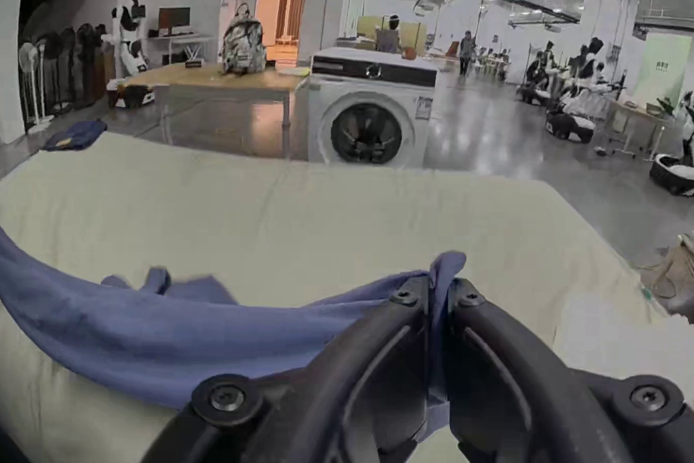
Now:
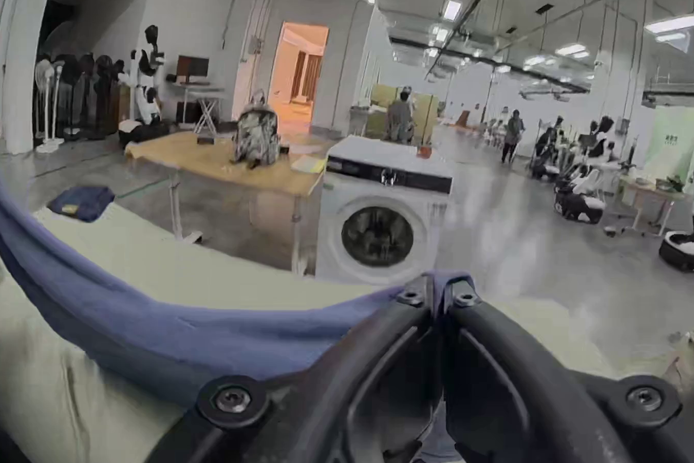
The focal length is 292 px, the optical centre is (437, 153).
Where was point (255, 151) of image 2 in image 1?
[242, 61]
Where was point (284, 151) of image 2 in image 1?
[270, 64]
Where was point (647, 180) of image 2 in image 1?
[637, 104]
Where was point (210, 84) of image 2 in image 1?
[193, 32]
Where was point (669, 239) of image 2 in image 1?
[659, 161]
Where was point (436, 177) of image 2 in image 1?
[421, 70]
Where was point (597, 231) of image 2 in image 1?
[588, 151]
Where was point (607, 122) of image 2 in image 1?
[597, 43]
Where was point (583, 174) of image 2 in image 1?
[573, 95]
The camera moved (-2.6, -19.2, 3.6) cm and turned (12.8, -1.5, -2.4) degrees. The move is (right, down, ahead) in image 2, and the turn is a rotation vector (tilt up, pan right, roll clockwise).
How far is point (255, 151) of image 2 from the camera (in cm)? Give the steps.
Same point in image 1: (242, 61)
Lens distortion: too large to triangulate
Estimated depth ≈ 113.4 cm
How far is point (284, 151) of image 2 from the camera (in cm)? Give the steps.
Same point in image 1: (270, 64)
Lens distortion: too large to triangulate
Estimated depth ≈ 140.4 cm
